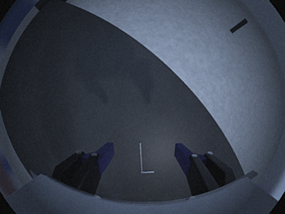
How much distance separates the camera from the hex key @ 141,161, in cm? Approx. 19.2 cm
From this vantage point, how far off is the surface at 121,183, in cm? Approx. 19.8 cm
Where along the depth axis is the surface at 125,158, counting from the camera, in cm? Approx. 19.4 cm
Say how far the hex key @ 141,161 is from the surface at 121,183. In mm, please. Approx. 86 mm
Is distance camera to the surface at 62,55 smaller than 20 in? Yes
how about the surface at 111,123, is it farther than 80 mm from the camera Yes
